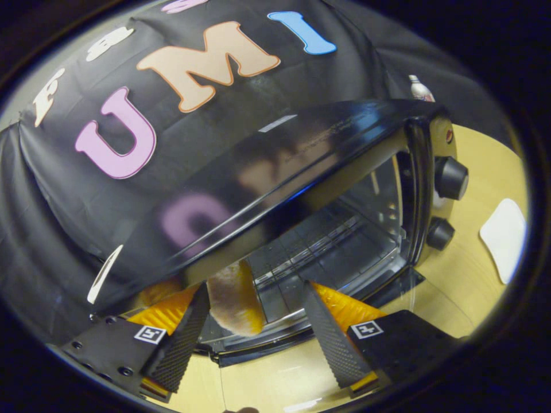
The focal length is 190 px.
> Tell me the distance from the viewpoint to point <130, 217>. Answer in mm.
~552 mm
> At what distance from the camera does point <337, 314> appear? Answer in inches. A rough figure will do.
~3 in
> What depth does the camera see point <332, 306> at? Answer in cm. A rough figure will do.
~10 cm
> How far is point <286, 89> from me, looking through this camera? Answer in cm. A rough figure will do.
~47 cm
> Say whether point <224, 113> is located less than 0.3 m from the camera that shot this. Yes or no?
no
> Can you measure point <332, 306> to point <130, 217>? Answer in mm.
~734 mm
